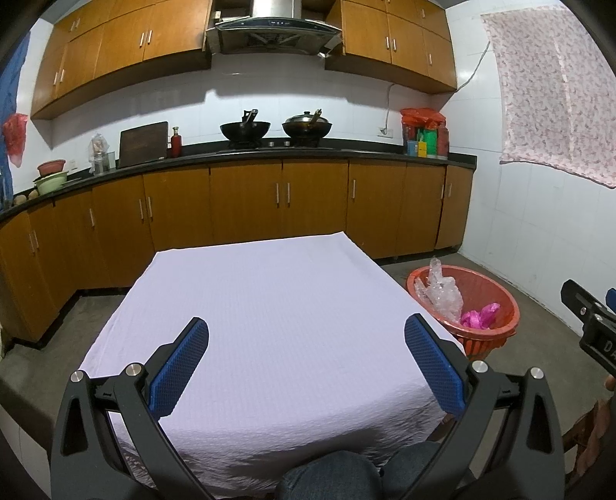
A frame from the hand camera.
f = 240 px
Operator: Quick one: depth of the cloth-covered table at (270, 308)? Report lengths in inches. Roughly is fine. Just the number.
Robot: 15
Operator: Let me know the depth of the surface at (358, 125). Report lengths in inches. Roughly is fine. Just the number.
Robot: 66
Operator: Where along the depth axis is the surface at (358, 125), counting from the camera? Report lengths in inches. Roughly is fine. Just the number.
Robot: 66
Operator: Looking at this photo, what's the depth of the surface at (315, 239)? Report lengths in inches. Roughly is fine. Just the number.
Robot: 26
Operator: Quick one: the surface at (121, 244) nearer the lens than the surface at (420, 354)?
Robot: Nope.
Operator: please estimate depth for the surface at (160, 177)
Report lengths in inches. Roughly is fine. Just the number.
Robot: 39
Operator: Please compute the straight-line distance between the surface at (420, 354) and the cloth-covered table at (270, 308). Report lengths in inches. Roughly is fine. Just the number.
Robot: 12
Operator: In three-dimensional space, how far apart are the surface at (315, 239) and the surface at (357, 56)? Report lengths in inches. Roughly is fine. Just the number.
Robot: 54
